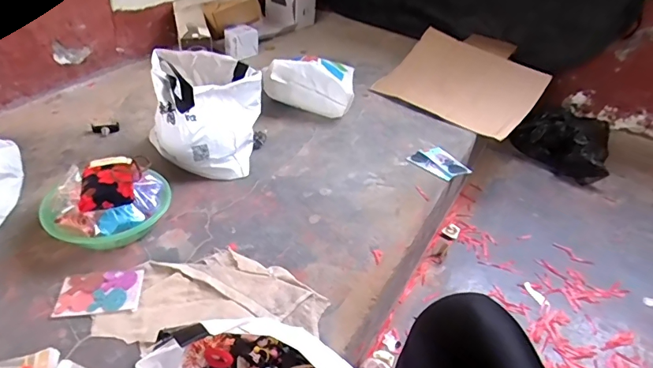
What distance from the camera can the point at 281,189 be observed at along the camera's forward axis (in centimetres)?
112.1

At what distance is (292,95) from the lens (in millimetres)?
1427

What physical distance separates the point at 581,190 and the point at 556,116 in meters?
0.298

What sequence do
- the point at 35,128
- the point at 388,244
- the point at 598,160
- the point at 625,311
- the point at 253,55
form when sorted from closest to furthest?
the point at 388,244 → the point at 625,311 → the point at 35,128 → the point at 598,160 → the point at 253,55

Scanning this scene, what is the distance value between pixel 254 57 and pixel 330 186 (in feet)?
2.997

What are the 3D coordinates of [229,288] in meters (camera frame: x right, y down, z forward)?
(-0.184, 0.197, 0.853)

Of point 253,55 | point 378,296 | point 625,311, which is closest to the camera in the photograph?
point 378,296

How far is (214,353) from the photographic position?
614mm

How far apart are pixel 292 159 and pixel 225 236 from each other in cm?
33.3

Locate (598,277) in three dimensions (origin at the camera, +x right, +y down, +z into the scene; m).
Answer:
(0.735, 0.252, 1.218)

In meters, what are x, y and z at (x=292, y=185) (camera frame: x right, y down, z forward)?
(-0.085, 0.003, 1.140)

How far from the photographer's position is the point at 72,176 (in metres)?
0.973

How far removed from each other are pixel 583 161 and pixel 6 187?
1684 millimetres

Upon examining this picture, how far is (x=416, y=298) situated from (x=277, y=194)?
1.403 feet

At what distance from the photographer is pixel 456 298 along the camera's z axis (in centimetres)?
52.4

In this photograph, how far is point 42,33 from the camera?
1360 mm

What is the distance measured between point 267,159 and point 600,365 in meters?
0.924

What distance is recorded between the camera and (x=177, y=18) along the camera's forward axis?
175.8 cm

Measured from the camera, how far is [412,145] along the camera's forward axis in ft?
4.462

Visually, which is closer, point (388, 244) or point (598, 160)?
point (388, 244)

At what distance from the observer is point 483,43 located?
6.042 feet

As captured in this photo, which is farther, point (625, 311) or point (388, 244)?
point (625, 311)

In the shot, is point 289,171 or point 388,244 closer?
point 388,244
